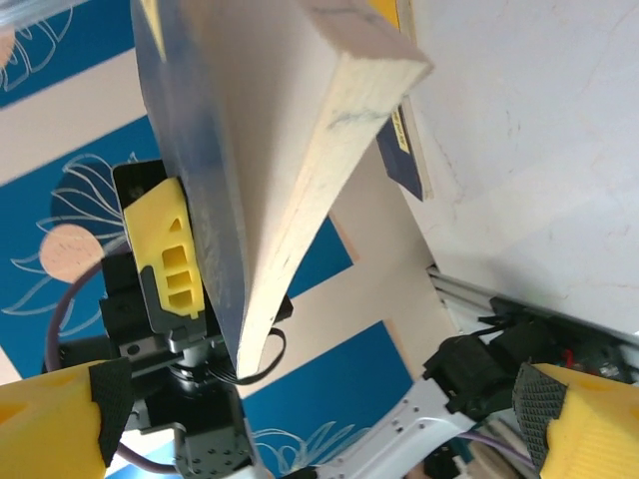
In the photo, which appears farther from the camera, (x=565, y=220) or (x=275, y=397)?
(x=275, y=397)

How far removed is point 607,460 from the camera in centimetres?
6.5

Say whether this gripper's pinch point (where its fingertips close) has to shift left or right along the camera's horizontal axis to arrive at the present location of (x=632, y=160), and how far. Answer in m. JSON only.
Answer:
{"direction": "right", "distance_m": 0.214}

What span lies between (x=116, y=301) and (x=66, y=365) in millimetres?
77

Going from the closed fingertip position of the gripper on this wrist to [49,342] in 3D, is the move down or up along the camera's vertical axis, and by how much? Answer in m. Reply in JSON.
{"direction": "down", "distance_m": 0.035}

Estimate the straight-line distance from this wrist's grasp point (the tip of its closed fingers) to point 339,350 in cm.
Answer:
68.3

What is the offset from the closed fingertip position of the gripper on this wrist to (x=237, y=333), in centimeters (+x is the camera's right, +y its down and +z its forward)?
(-2.7, -0.4, 3.1)

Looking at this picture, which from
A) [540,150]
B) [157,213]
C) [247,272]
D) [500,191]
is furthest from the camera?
[500,191]

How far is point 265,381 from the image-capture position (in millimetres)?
730

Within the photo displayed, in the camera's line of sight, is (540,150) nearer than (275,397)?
Yes

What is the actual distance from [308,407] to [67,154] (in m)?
0.627

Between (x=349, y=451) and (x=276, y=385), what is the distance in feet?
0.970

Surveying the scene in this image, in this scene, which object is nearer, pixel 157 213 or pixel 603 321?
pixel 157 213

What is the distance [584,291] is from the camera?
374 millimetres

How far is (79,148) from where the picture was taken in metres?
0.664

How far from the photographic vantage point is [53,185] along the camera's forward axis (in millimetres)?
663

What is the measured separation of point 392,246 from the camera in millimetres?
753

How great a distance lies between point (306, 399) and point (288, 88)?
2.495ft

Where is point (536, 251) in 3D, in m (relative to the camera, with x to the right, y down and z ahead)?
(0.235, 0.015, 0.414)

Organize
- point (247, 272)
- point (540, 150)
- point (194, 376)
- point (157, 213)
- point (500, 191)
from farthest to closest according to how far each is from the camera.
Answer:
point (500, 191)
point (540, 150)
point (194, 376)
point (157, 213)
point (247, 272)

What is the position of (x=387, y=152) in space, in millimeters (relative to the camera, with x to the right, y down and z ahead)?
(116, -139, 635)

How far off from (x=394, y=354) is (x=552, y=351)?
1.210 feet

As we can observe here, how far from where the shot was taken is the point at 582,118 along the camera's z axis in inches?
11.11

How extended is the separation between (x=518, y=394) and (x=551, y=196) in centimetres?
31.7

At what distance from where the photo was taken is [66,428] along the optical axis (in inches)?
2.82

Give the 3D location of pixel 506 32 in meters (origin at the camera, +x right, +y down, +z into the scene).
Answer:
(0.151, -0.163, 0.307)

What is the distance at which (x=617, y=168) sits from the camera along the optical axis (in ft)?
0.908
